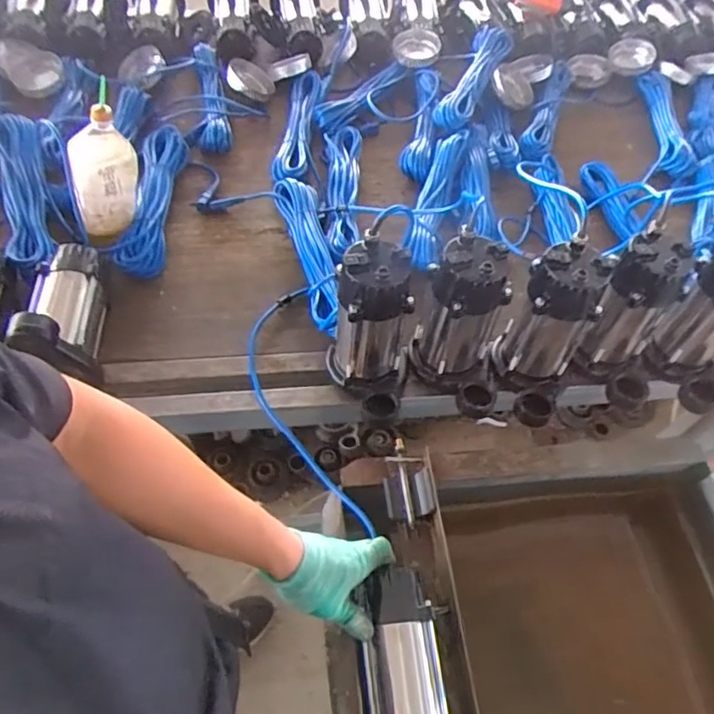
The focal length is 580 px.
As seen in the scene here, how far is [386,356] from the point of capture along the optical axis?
86.1 centimetres

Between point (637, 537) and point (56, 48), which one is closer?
point (637, 537)

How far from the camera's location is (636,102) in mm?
1252

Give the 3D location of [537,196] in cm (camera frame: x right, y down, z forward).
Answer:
(33.0, -29.3, 105.2)

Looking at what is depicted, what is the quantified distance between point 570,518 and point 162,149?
3.293 ft

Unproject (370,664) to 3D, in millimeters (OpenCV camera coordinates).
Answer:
(14, 320, 598)

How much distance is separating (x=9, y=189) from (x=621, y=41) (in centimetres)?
134.0

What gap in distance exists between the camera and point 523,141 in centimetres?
117.5

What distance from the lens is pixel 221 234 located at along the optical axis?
103.0 cm

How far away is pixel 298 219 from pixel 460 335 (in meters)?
0.376

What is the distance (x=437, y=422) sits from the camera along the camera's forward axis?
171.3 cm

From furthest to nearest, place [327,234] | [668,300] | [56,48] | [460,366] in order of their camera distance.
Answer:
1. [56,48]
2. [327,234]
3. [460,366]
4. [668,300]

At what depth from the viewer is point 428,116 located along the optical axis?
46.15 inches

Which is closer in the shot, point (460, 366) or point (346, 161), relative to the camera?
point (460, 366)

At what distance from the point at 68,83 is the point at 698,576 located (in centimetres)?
140.4

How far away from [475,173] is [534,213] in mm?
139

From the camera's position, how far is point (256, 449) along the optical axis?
62.63 inches

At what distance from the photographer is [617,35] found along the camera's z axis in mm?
1351

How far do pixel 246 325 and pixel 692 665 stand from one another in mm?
803

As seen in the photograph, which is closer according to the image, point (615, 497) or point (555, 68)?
point (615, 497)

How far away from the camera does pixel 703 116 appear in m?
1.235

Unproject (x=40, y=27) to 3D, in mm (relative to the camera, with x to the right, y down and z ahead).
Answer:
(-649, -675, 1180)

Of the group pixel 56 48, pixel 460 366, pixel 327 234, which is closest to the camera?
pixel 460 366
